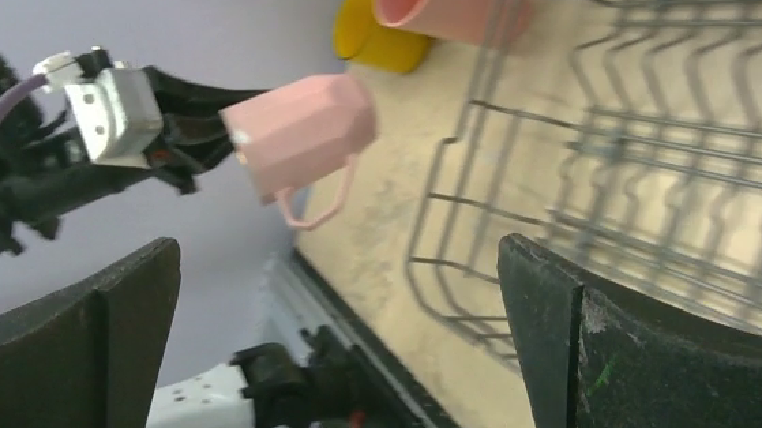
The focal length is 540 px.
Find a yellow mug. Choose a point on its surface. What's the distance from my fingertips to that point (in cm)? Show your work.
Where the fingertips would meet: at (337, 245), depth: about 15.0 cm
Yellow mug: at (389, 44), depth: about 59.8 cm
Forward = object depth - fingertip depth = 59.8 - 15.0 = 44.8 cm
Right of the fingertips: about 5.4 cm
Down from the fingertips: about -17.7 cm
Distance = sqrt(forward^2 + right^2 + down^2) = sqrt(44.8^2 + 5.4^2 + (-17.7)^2) = 48.5 cm
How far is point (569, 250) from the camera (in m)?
0.435
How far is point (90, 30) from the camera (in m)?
0.652
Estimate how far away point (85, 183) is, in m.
0.371
